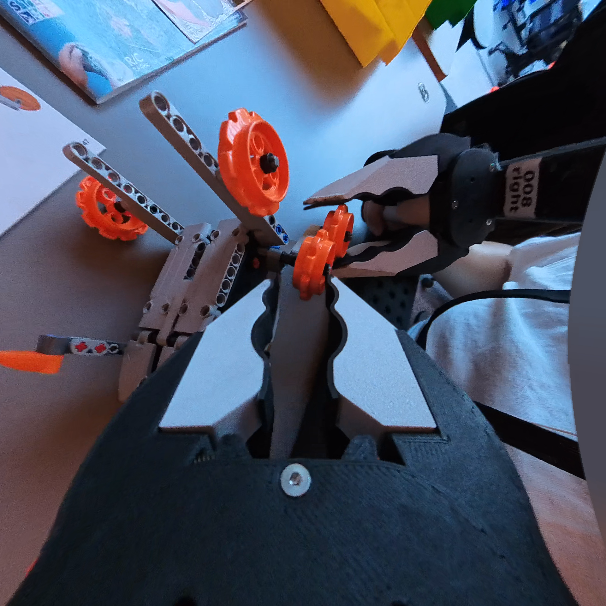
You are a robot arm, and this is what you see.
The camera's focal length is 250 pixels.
**What is the distance between the camera and the point at (x=307, y=6), in inches?**
about 12.0 inches

**Estimate depth: the point at (x=69, y=293). (in inches)**
about 6.1 inches

**What distance separates the point at (x=588, y=88) from the camera, in inches?**
about 19.5 inches

**From where this photo was taken, how far away is the point at (x=314, y=44), in inches?**
about 12.0 inches

**Out of the point at (x=384, y=194) and the point at (x=492, y=267), which is closer in?**
the point at (x=384, y=194)

**Estimate the camera's range to the point at (x=308, y=36). (in inches)**
about 11.9 inches

